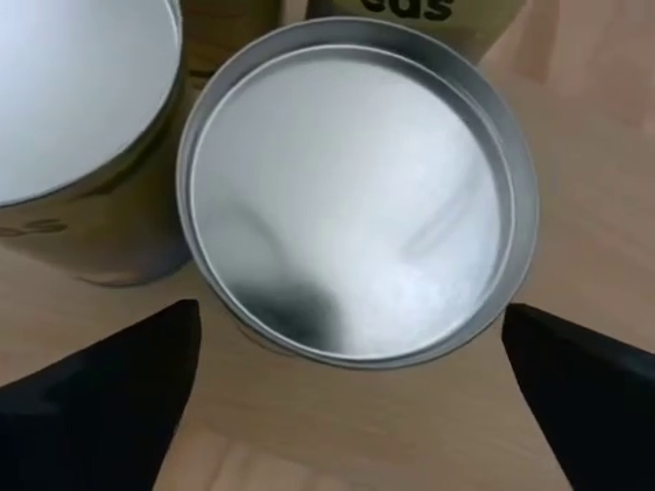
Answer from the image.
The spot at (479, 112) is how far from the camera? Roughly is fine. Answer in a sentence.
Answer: The spot at (479, 112) sits about 9 cm away.
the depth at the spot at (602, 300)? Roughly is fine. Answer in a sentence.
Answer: I'd say 19 cm.
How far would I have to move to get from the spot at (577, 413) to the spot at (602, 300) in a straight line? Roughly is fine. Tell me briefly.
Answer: approx 14 cm
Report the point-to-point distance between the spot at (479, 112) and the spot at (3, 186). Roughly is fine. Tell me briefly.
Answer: Best guess: 9 cm.
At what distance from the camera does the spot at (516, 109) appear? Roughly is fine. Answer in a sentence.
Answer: It's about 21 cm away.
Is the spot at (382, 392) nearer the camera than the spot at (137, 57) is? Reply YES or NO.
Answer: NO
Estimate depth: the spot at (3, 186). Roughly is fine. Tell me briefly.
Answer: Looks like 7 cm.
